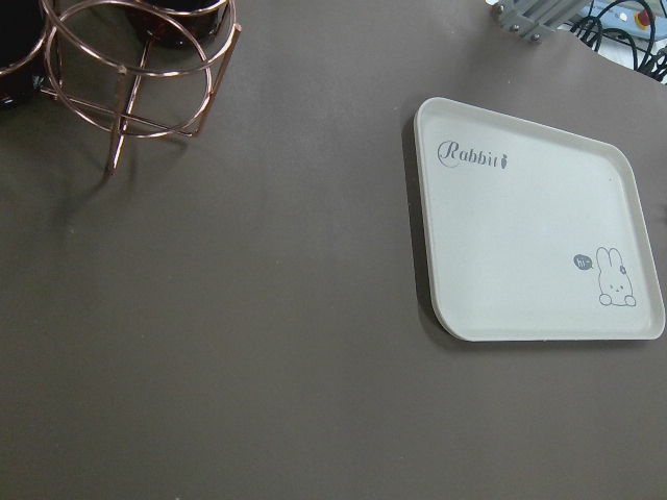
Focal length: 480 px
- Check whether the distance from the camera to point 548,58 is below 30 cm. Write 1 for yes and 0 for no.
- 0
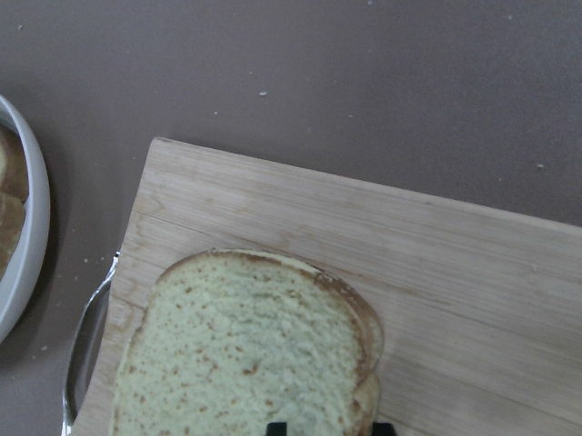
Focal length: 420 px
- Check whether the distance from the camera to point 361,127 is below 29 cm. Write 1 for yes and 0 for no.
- 1
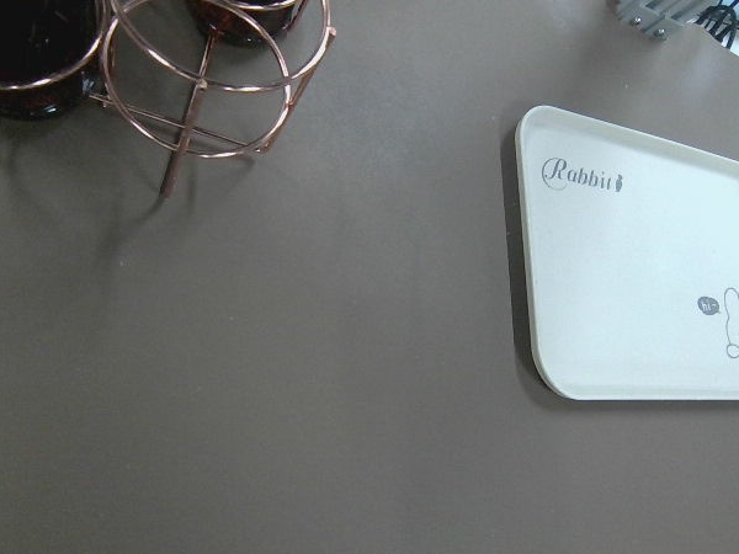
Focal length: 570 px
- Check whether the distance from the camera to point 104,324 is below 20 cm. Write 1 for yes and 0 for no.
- 0
